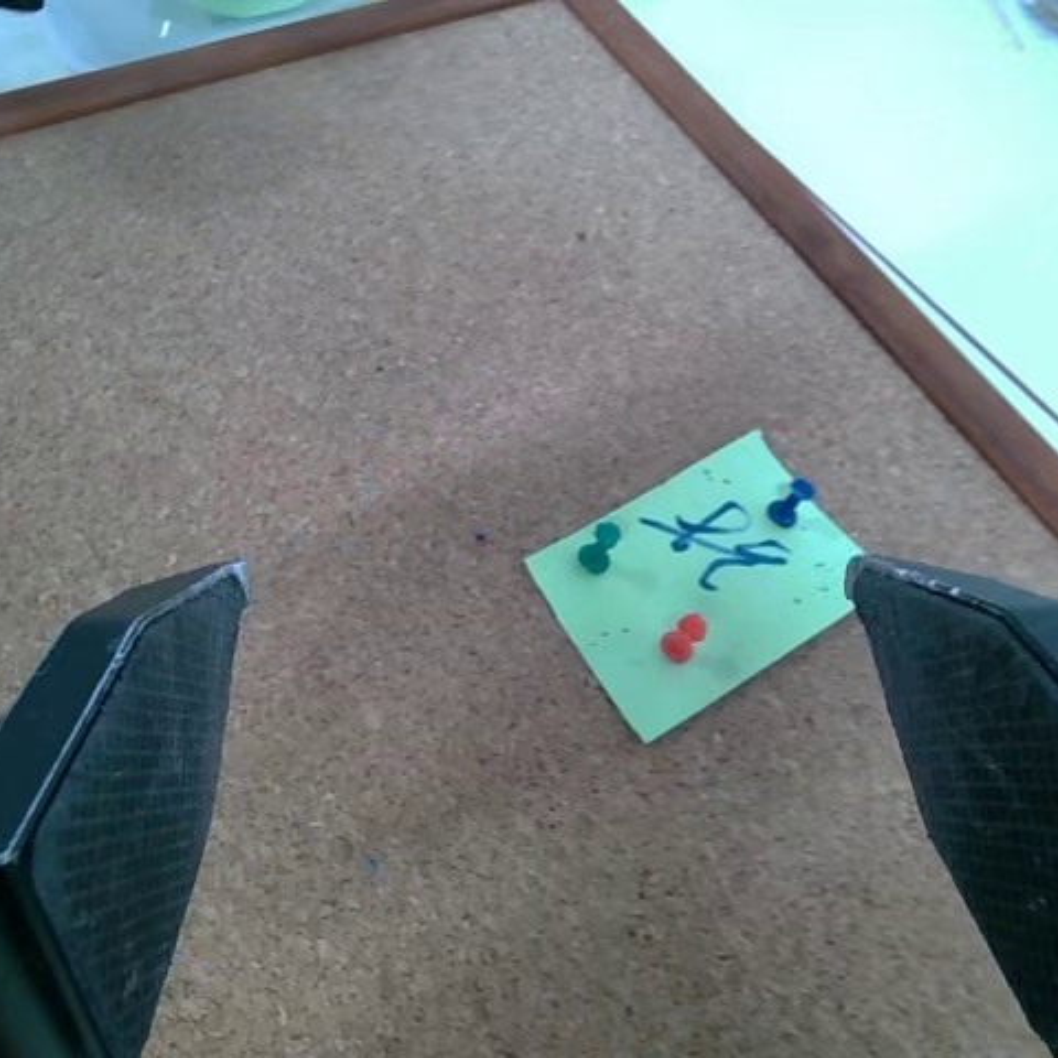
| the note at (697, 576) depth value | 205 millimeters |
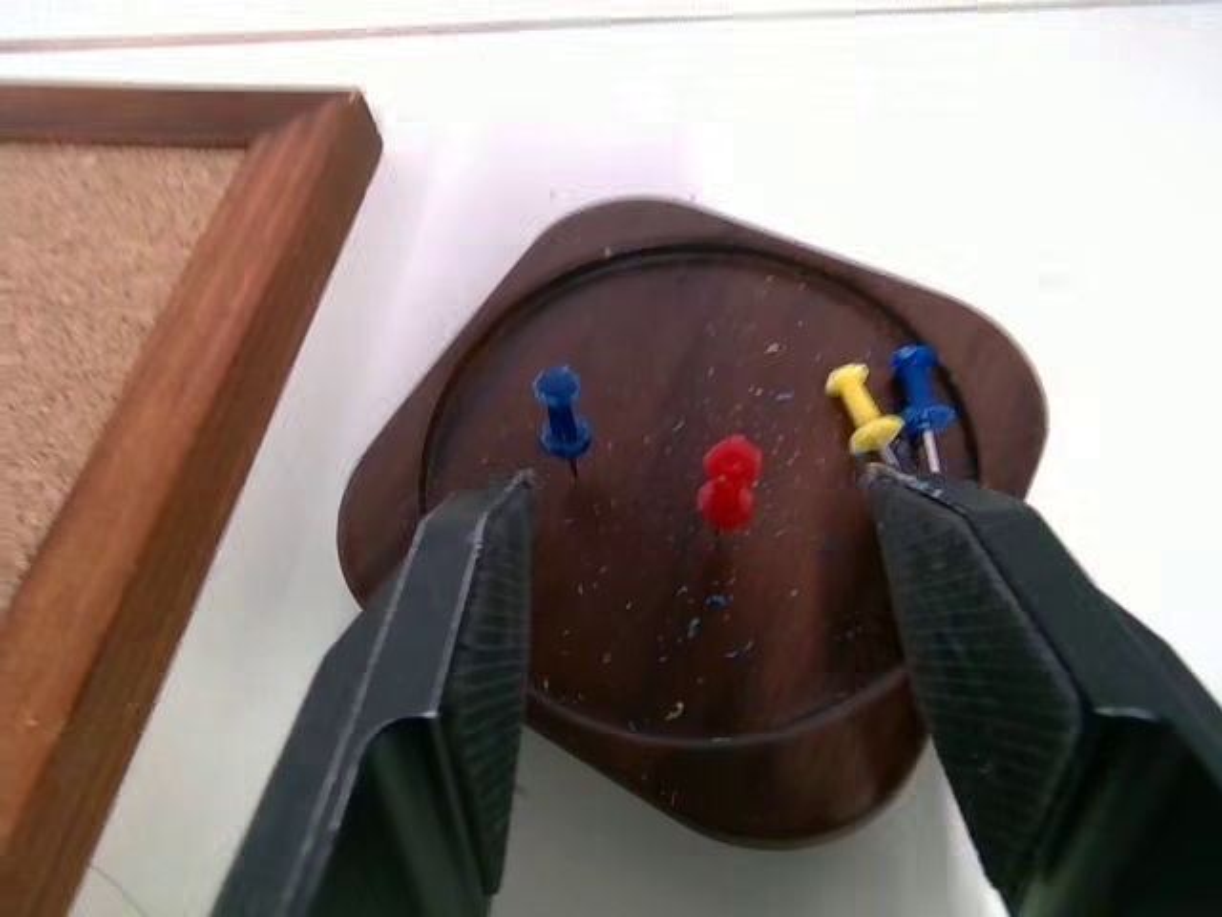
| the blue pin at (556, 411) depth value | 102 millimeters |
